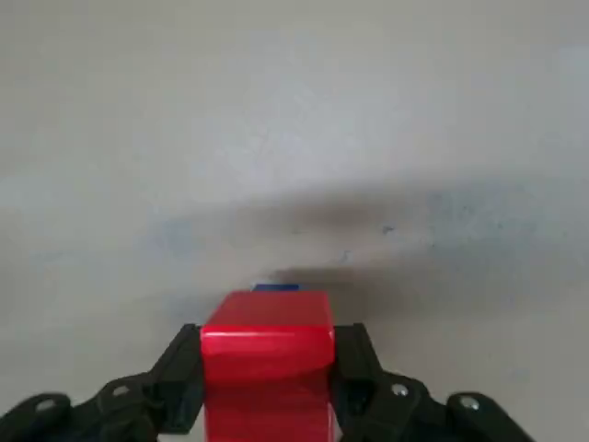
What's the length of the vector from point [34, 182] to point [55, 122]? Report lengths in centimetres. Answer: 4.7 centimetres
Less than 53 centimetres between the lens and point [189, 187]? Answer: Yes
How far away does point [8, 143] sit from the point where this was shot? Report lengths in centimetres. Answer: 25.2 centimetres
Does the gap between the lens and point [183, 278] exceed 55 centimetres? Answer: No
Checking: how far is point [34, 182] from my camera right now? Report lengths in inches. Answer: 10.0 inches
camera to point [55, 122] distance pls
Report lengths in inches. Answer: 9.7 inches
